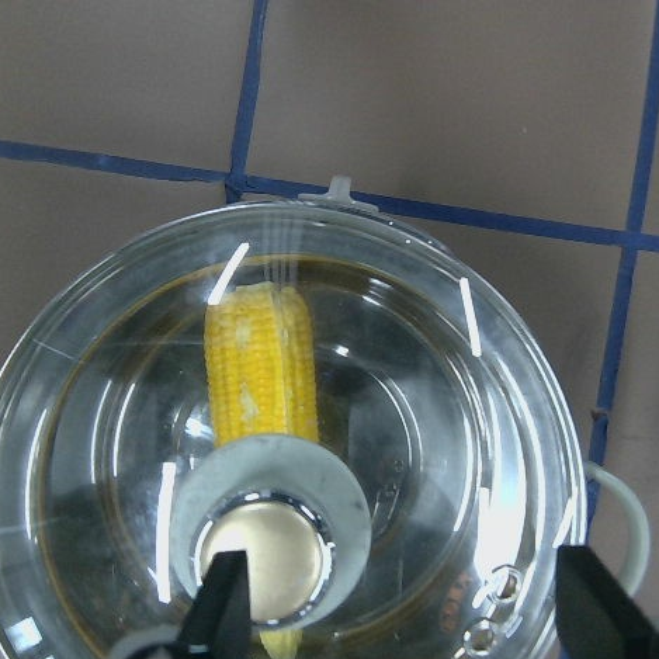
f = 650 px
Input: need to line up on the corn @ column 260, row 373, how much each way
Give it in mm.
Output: Left 53 millimeters, up 30 millimeters
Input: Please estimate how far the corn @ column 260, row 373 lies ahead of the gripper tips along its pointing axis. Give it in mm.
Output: About 135 millimeters
